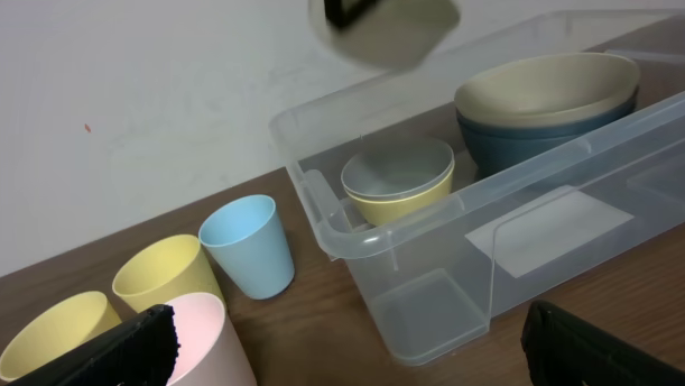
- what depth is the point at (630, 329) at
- about 24.0 cm
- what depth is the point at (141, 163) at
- about 56.1 cm
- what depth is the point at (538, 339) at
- about 7.7 cm
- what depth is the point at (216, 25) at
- about 50.9 cm
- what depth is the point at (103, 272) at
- about 49.8 cm
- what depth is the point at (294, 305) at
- about 34.7 cm
